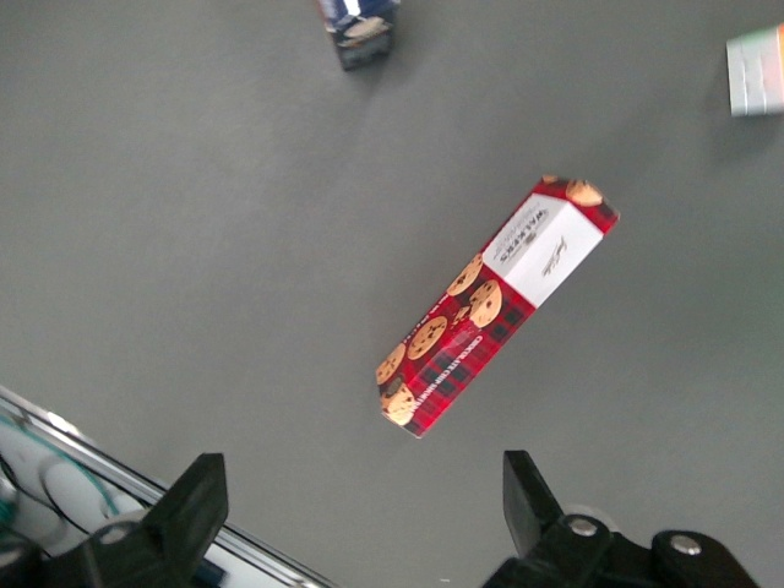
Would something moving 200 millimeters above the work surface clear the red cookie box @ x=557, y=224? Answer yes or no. yes
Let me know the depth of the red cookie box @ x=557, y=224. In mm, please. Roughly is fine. The red cookie box @ x=557, y=224 sits about 350 millimeters away.
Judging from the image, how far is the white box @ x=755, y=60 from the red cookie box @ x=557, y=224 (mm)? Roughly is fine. My estimate is 222 millimeters.
